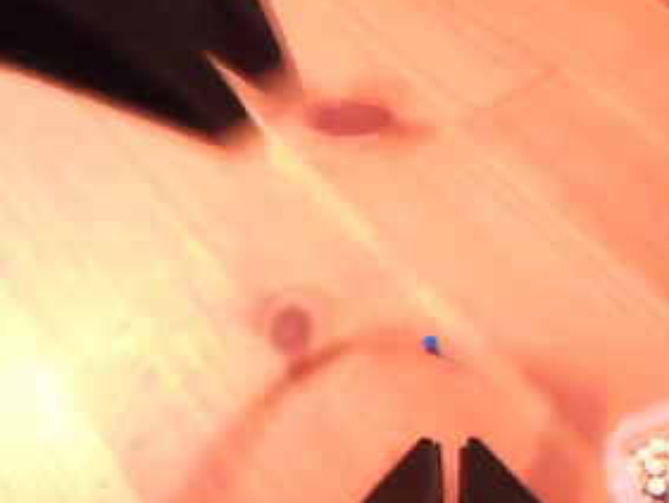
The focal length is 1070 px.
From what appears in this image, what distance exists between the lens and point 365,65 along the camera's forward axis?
362 millimetres

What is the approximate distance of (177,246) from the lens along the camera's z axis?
31.6 centimetres

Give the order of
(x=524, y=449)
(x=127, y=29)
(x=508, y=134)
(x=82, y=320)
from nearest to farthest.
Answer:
1. (x=127, y=29)
2. (x=524, y=449)
3. (x=82, y=320)
4. (x=508, y=134)

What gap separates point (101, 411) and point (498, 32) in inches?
7.28

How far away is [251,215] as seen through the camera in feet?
1.055

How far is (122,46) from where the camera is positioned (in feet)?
0.609

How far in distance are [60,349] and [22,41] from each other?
0.117 m

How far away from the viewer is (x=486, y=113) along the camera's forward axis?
1.118 feet

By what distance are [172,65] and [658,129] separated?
7.39 inches

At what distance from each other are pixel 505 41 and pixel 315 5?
71mm

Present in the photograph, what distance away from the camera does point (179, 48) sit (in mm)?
191

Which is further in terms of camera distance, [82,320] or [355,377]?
[82,320]

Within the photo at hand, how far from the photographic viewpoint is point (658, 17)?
36.4 centimetres

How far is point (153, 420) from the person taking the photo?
277mm

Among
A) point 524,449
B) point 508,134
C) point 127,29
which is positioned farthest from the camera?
point 508,134

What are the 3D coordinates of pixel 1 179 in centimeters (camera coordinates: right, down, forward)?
(-10.2, -2.2, 34.2)

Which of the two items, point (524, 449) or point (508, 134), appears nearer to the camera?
point (524, 449)

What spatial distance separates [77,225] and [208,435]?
0.088 meters

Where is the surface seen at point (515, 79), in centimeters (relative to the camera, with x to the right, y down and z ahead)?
(5.9, -5.6, 35.0)

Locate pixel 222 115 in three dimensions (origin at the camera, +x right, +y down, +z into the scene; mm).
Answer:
(-21, -25, 202)

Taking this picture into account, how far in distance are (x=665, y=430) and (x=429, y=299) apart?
0.244 feet

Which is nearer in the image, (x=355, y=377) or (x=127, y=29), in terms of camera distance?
(x=127, y=29)

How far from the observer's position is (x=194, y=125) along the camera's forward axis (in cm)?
20.7
